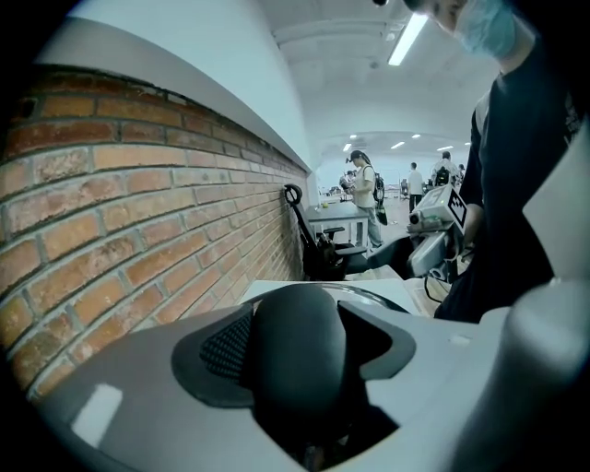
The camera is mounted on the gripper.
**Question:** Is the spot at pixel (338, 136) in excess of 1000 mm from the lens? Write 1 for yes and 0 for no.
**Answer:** 1

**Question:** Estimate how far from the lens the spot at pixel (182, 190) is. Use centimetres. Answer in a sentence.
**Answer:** In this image, the depth of the spot at pixel (182, 190) is roughly 29.7 cm.

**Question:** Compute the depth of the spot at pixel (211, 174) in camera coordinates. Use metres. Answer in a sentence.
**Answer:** In this image, the depth of the spot at pixel (211, 174) is roughly 0.396 m.

